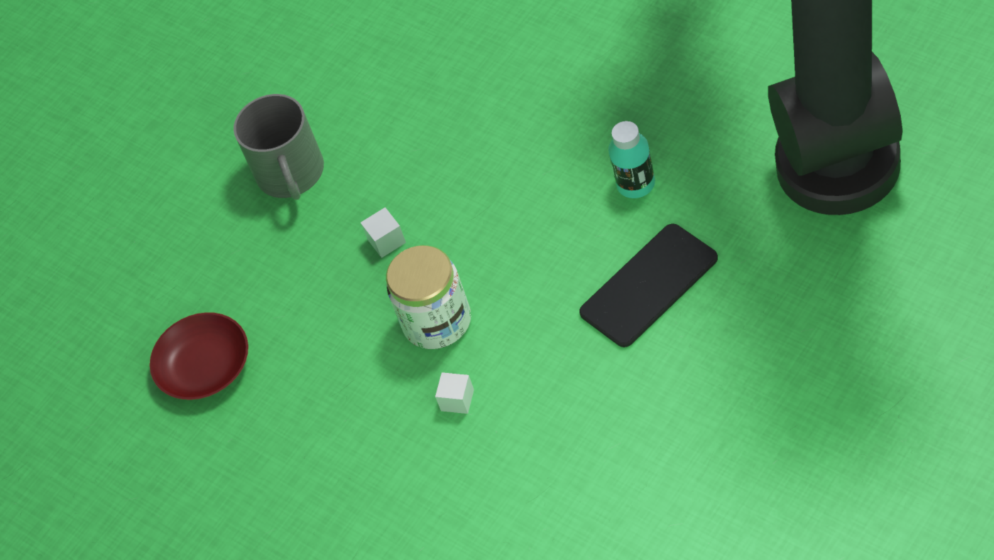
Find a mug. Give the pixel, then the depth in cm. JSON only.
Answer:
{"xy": [272, 131], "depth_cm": 245.6}

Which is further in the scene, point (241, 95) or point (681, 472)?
point (241, 95)

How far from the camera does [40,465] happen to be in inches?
89.79

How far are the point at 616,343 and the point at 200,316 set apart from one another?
48.6 cm

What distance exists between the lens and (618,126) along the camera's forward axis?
2.279m

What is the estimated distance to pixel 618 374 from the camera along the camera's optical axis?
220.9cm

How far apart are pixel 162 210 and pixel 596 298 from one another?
1.846 feet

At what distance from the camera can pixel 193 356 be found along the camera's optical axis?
232.2cm

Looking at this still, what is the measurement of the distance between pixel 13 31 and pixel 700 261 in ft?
3.313

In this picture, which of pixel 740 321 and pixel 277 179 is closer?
pixel 740 321

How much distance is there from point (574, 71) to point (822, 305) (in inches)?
18.07

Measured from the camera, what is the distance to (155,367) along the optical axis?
2.307m

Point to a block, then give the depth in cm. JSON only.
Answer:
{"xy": [383, 232], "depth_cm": 233.3}

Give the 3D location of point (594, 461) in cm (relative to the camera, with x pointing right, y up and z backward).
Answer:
(10.4, -19.3, -215.4)

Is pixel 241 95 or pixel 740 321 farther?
pixel 241 95

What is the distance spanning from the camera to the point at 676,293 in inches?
88.34

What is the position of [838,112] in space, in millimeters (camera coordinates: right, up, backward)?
(364, 178, -2157)

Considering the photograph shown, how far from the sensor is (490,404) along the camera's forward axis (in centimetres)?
221.7

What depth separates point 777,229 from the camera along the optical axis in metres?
2.277
